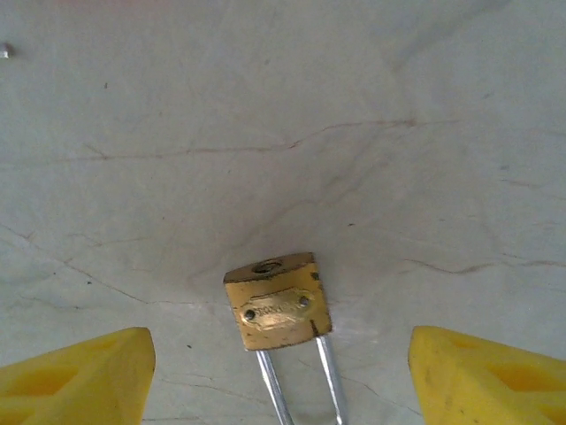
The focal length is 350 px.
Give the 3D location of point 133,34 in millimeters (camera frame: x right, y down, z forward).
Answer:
(-42, -53, 101)

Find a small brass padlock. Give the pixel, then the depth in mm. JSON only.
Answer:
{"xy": [276, 301], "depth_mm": 107}

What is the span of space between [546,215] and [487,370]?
0.072 metres

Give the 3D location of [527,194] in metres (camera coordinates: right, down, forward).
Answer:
(0.081, -0.006, 0.111)

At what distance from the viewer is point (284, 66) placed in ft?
0.338

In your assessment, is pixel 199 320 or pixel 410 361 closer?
pixel 410 361

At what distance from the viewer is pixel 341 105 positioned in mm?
105

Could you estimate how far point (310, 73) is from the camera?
10.3cm

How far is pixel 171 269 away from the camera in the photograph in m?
0.118

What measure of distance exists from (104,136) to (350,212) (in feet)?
0.267

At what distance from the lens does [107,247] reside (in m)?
0.116

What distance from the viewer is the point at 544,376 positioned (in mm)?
66

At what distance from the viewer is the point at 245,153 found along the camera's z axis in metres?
0.109

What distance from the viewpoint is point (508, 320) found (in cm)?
12.2

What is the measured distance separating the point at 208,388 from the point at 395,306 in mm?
75

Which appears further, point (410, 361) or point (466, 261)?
point (466, 261)

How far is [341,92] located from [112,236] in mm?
87
